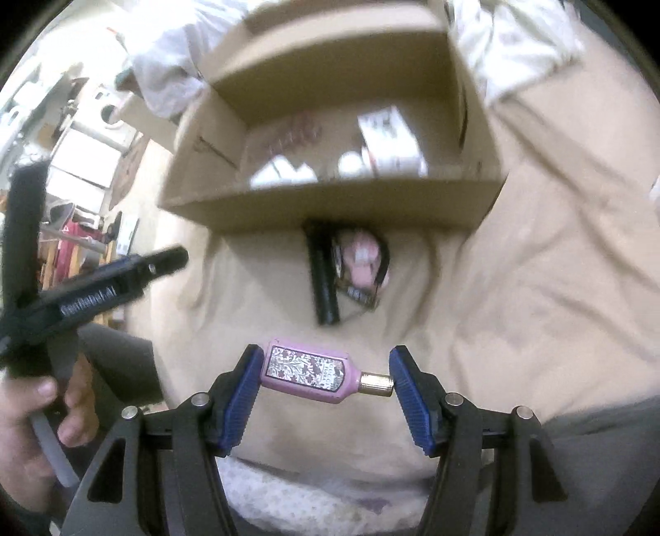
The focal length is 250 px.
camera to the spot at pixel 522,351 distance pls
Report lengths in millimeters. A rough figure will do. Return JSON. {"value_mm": 155}
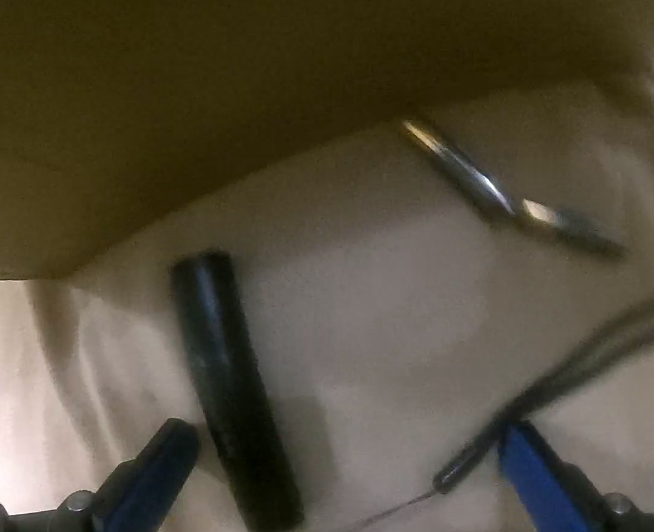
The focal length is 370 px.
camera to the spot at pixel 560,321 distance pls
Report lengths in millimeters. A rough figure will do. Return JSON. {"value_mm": 110}
